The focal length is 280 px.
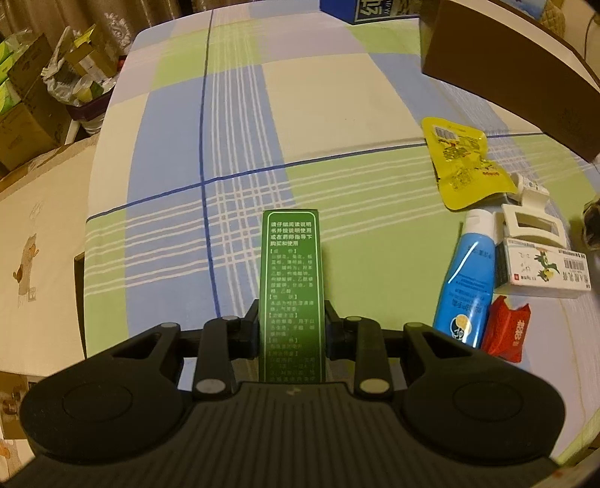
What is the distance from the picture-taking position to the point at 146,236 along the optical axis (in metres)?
0.21

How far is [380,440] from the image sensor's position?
0.04m

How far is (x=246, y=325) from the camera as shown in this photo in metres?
0.11

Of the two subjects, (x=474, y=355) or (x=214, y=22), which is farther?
(x=214, y=22)

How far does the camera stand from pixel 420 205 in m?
0.22

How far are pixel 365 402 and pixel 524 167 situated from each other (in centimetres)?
33.3

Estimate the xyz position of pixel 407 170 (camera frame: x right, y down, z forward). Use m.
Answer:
(0.101, -0.061, 0.230)

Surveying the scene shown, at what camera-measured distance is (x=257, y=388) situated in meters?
0.06

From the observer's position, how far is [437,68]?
0.912ft

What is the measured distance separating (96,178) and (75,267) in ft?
0.70

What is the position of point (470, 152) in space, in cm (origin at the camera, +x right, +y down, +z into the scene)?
(16.5, -8.1, 21.6)

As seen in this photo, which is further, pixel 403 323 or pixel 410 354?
pixel 403 323

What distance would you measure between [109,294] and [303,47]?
0.37 metres

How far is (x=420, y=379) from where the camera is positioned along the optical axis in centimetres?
5.9

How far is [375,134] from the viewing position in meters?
0.25

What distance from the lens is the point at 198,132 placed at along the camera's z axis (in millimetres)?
252

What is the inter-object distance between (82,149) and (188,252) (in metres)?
0.76

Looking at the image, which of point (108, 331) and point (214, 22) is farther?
point (214, 22)

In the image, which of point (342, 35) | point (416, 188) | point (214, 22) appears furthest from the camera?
point (214, 22)

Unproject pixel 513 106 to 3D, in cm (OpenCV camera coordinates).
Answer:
(30.4, -18.3, 26.4)

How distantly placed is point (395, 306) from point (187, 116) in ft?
0.88

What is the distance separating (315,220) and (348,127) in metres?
0.15

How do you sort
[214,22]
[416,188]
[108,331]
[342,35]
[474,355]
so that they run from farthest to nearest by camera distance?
[214,22] > [342,35] > [416,188] > [108,331] > [474,355]
